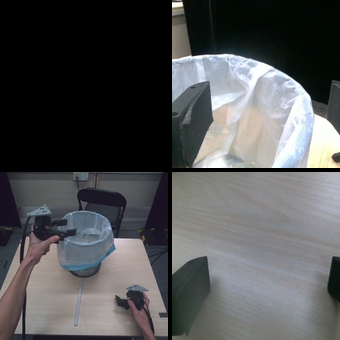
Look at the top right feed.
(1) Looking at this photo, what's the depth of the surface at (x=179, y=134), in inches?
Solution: roughly 2.6 inches
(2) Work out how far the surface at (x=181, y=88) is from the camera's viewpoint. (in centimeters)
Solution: roughly 30.0 centimeters
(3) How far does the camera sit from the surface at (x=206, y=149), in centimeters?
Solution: roughly 39.9 centimeters
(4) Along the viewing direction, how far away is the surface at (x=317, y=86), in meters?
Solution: roughly 1.292 meters
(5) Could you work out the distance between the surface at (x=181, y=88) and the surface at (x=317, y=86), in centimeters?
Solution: roughly 114.8 centimeters
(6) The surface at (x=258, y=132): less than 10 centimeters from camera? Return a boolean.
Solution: false
